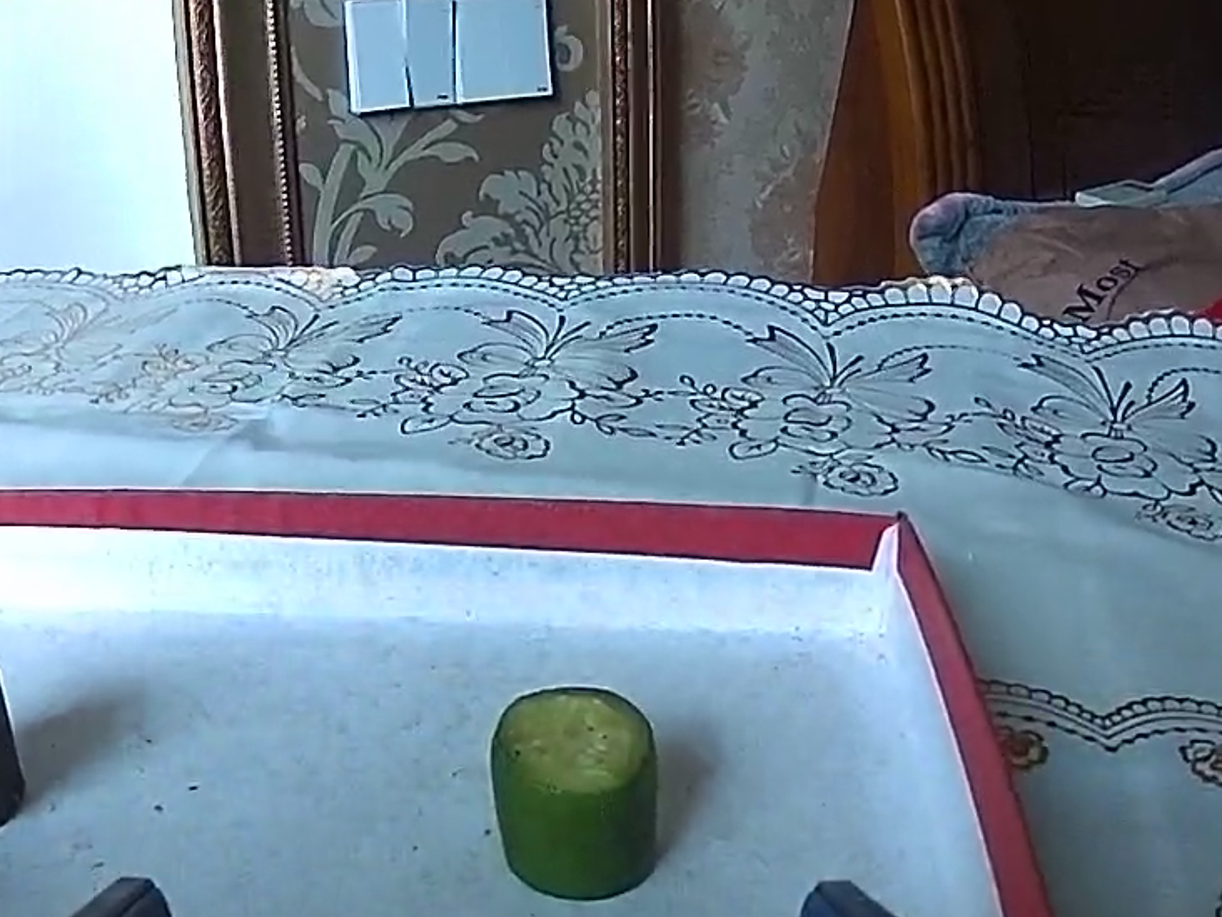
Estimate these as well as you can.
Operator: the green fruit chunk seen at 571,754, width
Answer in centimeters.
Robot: 3.1 centimeters
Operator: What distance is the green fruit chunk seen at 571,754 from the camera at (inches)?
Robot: 9.1 inches
